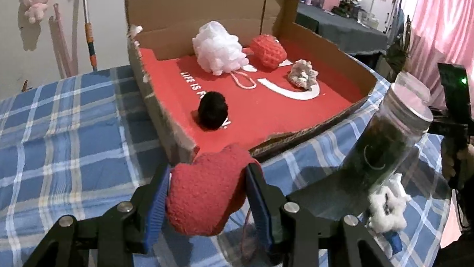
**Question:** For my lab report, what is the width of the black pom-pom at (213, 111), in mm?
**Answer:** 34

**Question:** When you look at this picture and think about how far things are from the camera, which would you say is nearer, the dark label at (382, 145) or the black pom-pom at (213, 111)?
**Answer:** dark label

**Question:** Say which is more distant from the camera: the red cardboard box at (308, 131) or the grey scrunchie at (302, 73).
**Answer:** grey scrunchie

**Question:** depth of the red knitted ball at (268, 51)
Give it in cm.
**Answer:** 35.8

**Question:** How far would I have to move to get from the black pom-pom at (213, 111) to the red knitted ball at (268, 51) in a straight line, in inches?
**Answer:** 7.9

